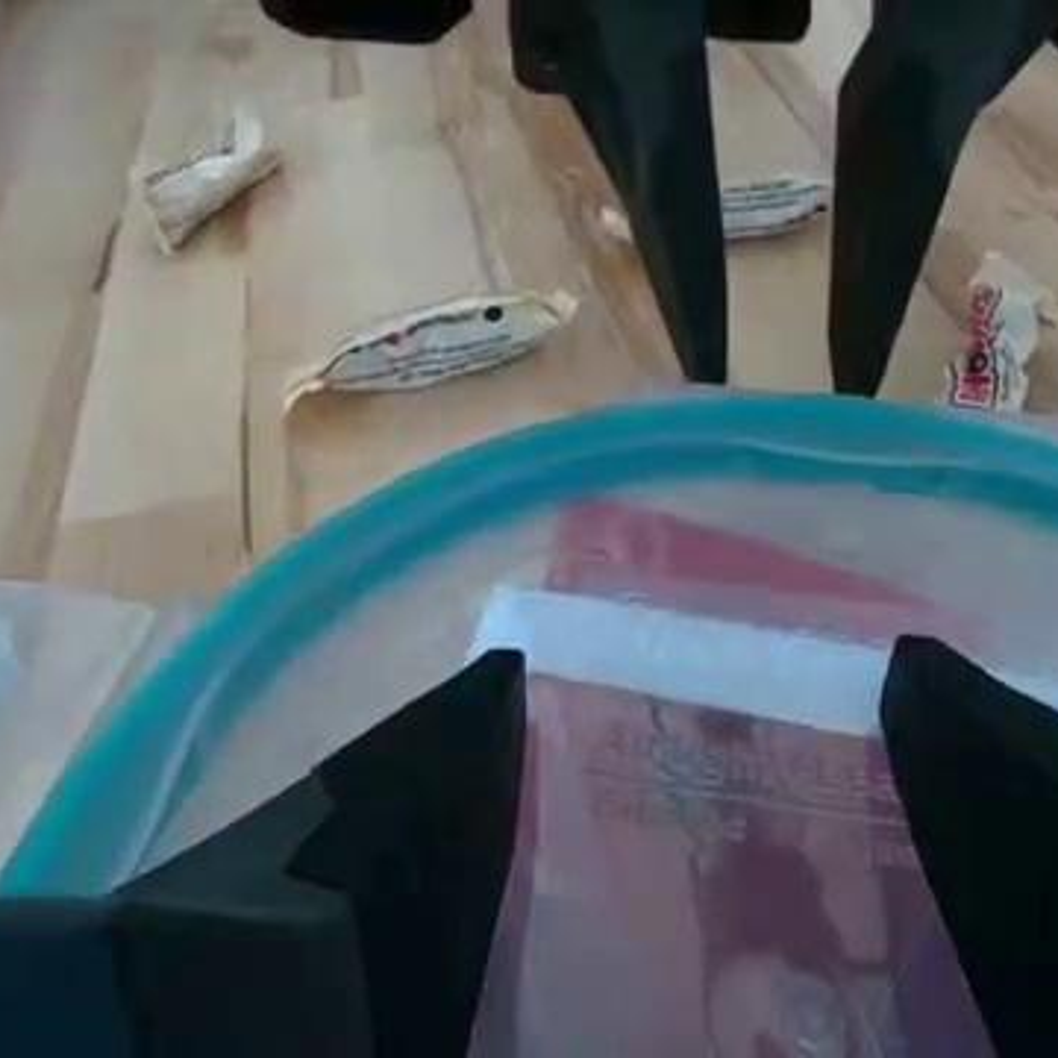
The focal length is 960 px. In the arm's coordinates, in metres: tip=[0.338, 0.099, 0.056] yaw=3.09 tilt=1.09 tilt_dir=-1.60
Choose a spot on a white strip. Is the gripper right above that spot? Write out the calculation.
White strip: pixel (718, 662)
Spot straight below the gripper: (712, 754)
Offset right in the image ≈ 0.001 m
Offset up in the image ≈ 0.011 m
Image right, in the arm's axes = (cos(yaw), sin(yaw)) = (cos(3.09), sin(3.09)) = (-0.999, 0.052)
Image up, in the arm's axes = (-sin(yaw), cos(yaw)) = (-0.052, -0.999)
Move = offset right * image right + offset up * image up = 0.001 * (-0.999, 0.052) + 0.011 * (-0.052, -0.999) = (-0.002, -0.011) m
New position = tip + move = (0.338, 0.099) + (-0.002, -0.011) = (0.336, 0.088) m
Length of the move = sqrt((-0.002)^2 + (-0.011)^2) = 0.011 m
Lined up (within 0.02 m)? 0.011 < 0.02, so yes
